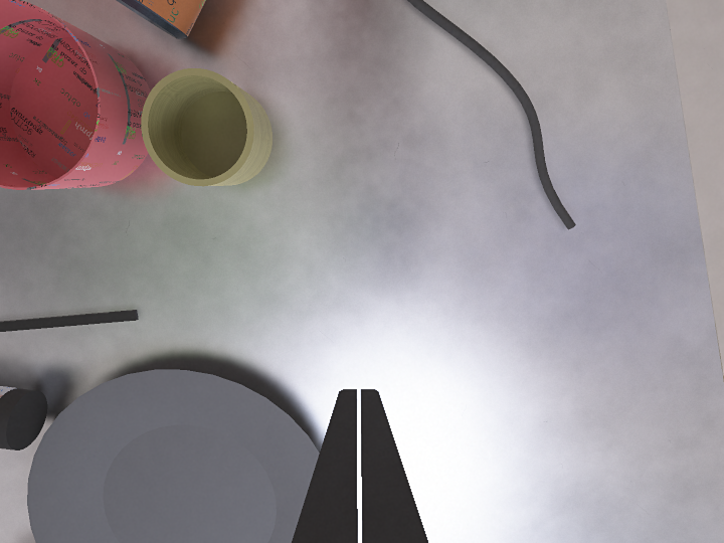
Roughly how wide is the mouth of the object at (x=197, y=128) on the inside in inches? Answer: 2.5 inches
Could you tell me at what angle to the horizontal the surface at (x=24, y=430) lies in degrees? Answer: 90 deg
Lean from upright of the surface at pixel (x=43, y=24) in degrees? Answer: 1 deg
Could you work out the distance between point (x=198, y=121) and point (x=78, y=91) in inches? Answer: 3.5 inches
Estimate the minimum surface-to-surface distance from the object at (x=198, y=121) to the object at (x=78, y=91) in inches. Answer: 0.6 inches
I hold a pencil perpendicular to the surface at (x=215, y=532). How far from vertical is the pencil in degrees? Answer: 0 deg
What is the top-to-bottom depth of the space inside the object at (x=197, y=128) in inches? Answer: 2.1 inches
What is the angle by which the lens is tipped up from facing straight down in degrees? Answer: 11 deg
